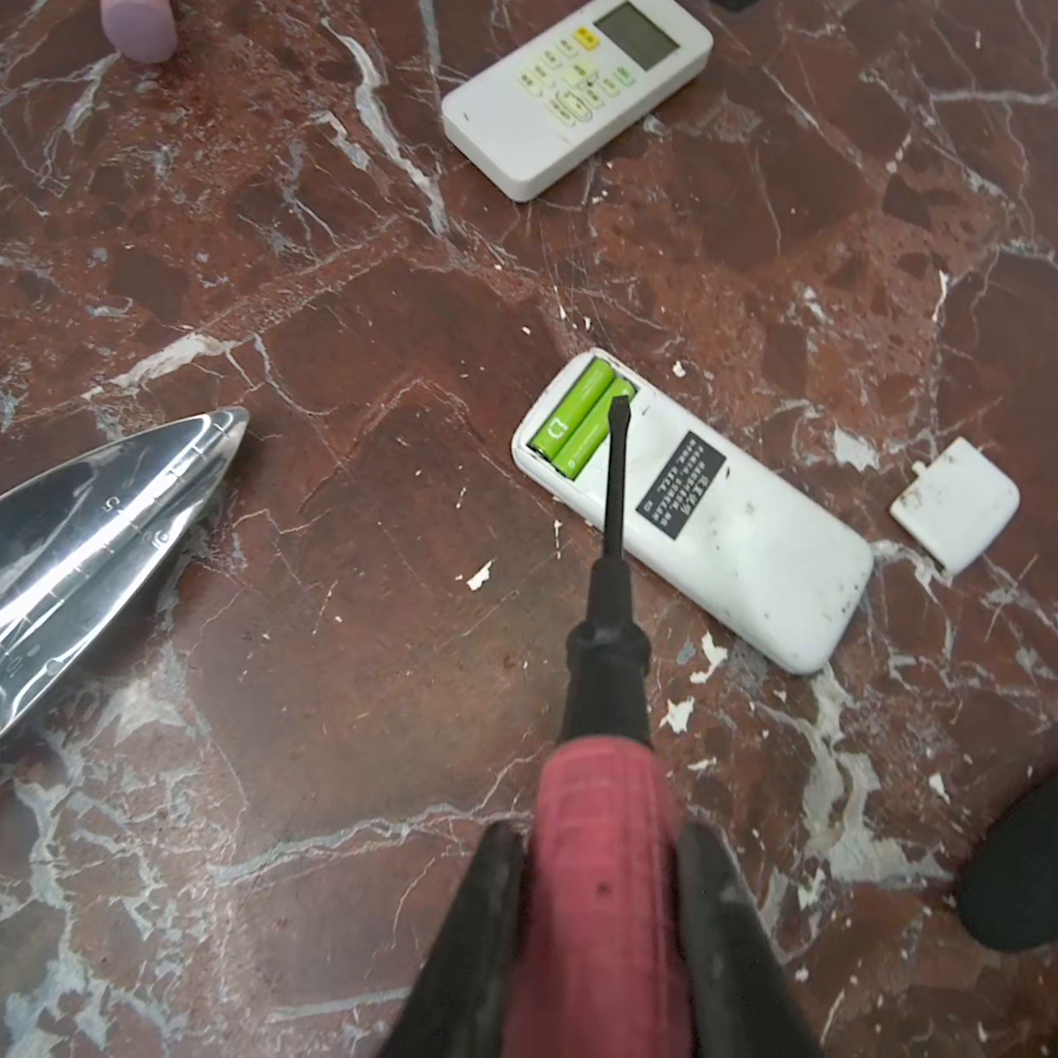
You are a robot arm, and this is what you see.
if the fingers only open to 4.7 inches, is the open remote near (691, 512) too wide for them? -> No
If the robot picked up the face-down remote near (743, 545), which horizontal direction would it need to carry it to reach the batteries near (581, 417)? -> left
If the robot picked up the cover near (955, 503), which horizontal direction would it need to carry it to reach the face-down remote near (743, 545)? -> left
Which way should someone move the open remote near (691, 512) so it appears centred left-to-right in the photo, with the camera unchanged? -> left
